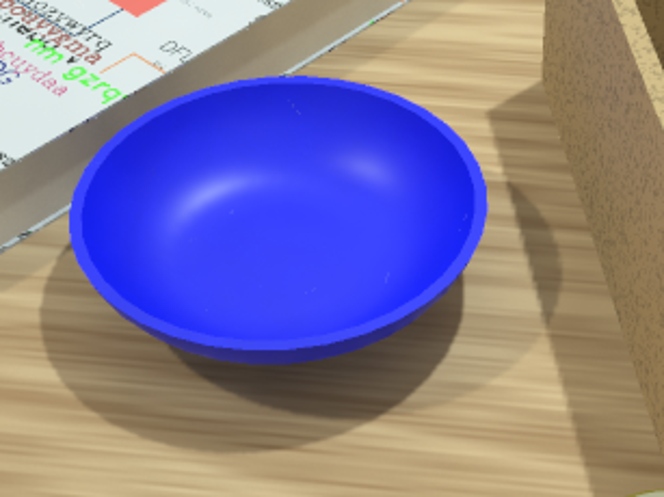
what depth is the point at 332,158 at
Measure in cm. Just the number. 46.8
Ranking the book at 46,18 and the point at 223,409 by distance from the camera, which comes out farther? book at 46,18
the camera and the bowl at 277,219 more than 100 centimeters apart? (Y/N) N
Please determine how far apart the bowl at 277,219 and the point at 141,437 are. Measure in cm. Just the number. 7.6
Can you tell how far the point at 230,290 is from the camera in cm? Just the number. 43.8
Of the point at 20,210 and the point at 656,390, which has the smaller depth? point at 656,390
